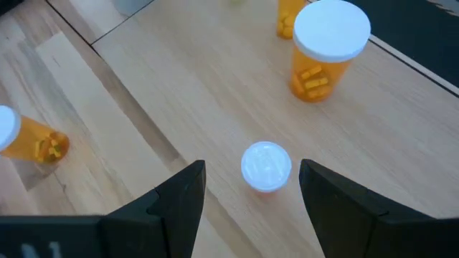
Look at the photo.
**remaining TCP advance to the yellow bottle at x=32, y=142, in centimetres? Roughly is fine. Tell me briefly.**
Around 11 cm forward.

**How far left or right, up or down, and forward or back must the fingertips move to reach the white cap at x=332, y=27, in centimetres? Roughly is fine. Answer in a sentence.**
Travel 5 cm right, 6 cm up and 6 cm forward.

